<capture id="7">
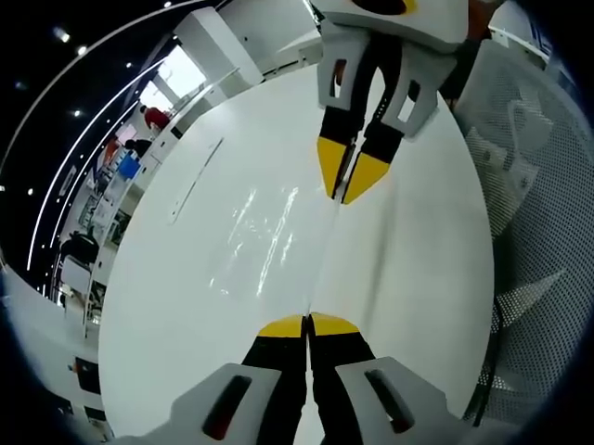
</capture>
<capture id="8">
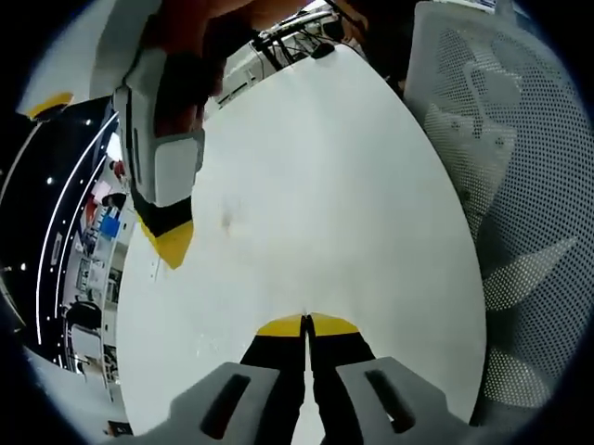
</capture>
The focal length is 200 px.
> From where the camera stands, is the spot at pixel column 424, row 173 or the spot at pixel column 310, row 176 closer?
the spot at pixel column 424, row 173
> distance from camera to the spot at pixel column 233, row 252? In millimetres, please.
around 259 millimetres
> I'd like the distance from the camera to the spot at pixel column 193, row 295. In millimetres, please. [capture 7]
around 262 millimetres
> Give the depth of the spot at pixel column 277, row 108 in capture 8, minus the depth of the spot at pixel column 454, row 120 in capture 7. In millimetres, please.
191 millimetres
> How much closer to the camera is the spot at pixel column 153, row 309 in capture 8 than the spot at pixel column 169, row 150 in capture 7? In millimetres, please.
1681 millimetres
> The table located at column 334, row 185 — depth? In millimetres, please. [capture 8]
around 221 millimetres
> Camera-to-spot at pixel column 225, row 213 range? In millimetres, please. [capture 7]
around 323 millimetres
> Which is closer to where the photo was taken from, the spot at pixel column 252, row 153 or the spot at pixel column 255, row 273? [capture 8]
the spot at pixel column 255, row 273
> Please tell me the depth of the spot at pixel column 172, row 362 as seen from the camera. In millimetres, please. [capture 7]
around 212 millimetres
